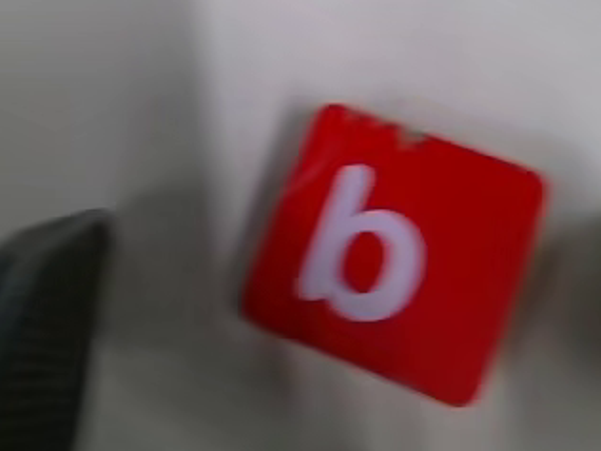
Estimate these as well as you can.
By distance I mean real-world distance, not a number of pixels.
Can you measure the spot at pixel <120, 155> to the spot at pixel <77, 432>? No need to be exact. 44 millimeters
Out of the spot at pixel <476, 427> and the spot at pixel <8, 265>, which is closer in? the spot at pixel <8, 265>
How far back from the lens is the spot at pixel <135, 122>? No need to be exact. 113 millimeters
How far is the spot at pixel <8, 265> from the spot at pixel <476, 427>? No need to be exact. 66 millimeters
Depth of the spot at pixel <299, 206> from the viewer? No need to be exact. 97 millimeters
Checking: how far is the spot at pixel <445, 389> from my camera right now? No need to be exact. 93 millimeters
Camera distance of the spot at pixel <120, 155>? No need to be exact. 111 millimeters
Tell me the distance from the viewpoint to the spot at pixel <77, 432>. No need to be exact. 83 millimeters
